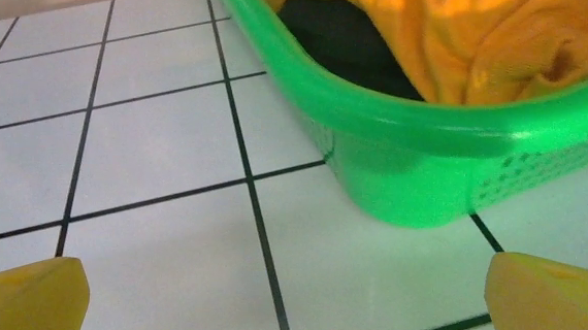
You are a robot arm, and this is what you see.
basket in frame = true
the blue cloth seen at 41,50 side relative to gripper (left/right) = no blue cloth visible
